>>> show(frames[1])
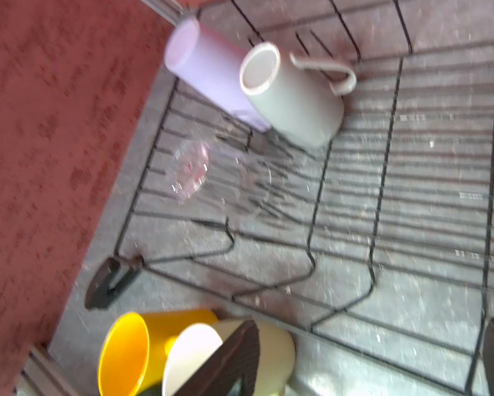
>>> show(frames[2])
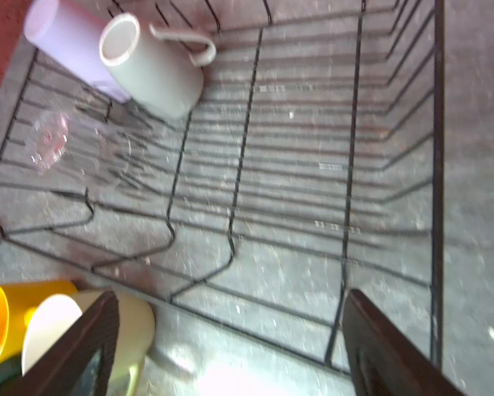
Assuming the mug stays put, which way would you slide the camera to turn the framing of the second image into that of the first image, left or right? Left
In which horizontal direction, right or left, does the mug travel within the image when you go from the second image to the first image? Right
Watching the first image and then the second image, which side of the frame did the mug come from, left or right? Right
